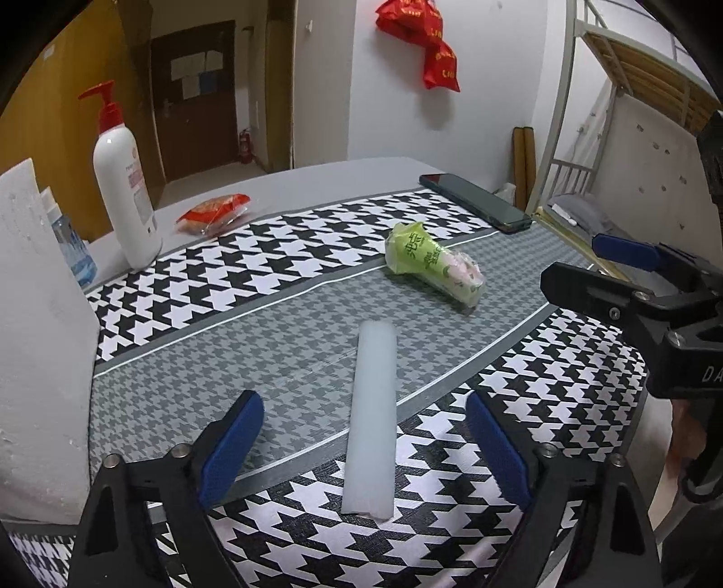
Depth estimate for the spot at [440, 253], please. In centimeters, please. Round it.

18 centimeters or so.

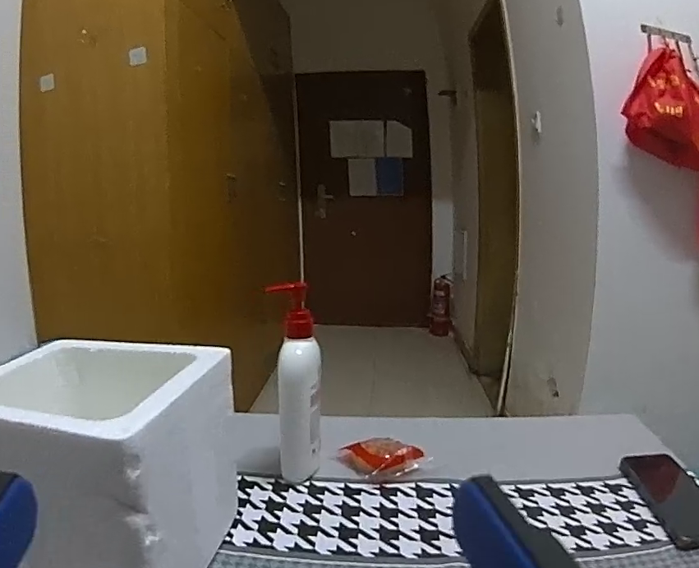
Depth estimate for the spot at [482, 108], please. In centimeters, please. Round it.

273 centimeters or so.

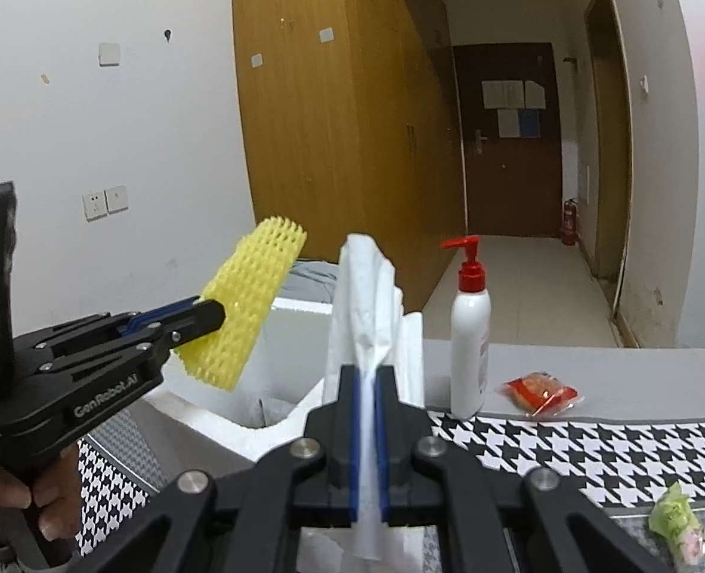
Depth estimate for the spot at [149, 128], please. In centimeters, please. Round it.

111 centimeters or so.

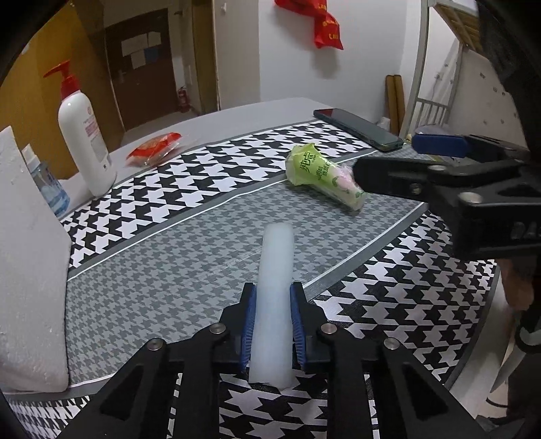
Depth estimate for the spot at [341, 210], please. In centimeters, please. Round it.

18 centimeters or so.

